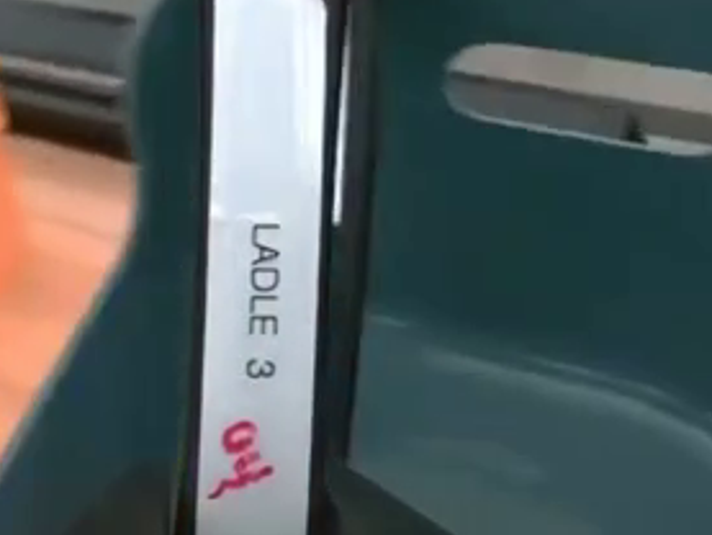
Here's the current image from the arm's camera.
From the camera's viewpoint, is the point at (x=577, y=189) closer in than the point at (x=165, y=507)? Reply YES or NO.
NO
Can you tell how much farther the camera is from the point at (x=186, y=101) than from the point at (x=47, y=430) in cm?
2.6 cm behind.
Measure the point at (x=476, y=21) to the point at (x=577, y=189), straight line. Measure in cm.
They're about 4.8 cm apart.
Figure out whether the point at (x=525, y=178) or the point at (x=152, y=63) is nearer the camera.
the point at (x=152, y=63)
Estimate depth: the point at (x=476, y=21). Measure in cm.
I'd estimate 18.6 cm.
